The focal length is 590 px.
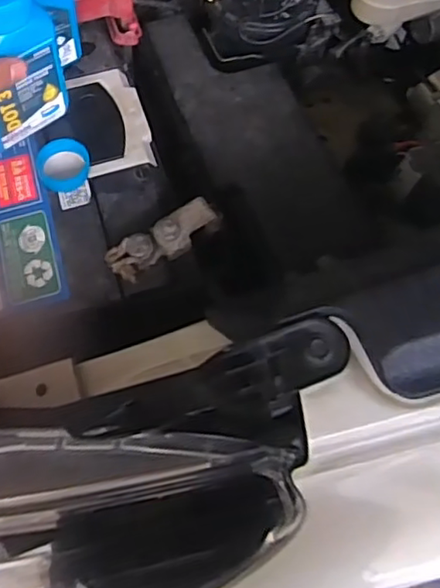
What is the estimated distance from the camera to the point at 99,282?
413 mm

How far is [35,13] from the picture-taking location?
1.150 feet

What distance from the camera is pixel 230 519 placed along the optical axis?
1.651 ft

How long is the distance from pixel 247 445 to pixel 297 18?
1.267 ft

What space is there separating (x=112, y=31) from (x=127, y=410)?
347 millimetres

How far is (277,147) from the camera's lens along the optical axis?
1.589 ft

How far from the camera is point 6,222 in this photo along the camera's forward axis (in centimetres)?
41.9

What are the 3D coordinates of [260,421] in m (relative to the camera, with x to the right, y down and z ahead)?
(0.016, 0.055, 0.324)

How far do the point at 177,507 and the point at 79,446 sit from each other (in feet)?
0.643

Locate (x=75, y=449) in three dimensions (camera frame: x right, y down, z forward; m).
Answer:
(-0.076, 0.074, 0.323)

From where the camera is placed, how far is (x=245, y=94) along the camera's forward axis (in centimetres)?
49.9

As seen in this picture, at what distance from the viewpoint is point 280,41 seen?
537mm

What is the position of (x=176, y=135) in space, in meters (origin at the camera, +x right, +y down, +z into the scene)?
(-0.037, -0.140, 0.508)

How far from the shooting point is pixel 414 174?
1.658 feet

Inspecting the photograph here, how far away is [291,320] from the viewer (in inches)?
13.00
